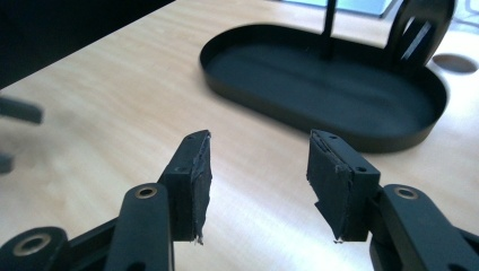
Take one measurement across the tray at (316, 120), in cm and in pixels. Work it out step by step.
True size: about 26.2 cm
Opposite edges: (205, 76), (437, 76)
Size in pixels = 437 - 205 = 232 px
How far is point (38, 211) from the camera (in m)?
0.237
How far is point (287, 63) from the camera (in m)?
0.352
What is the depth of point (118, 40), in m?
0.465
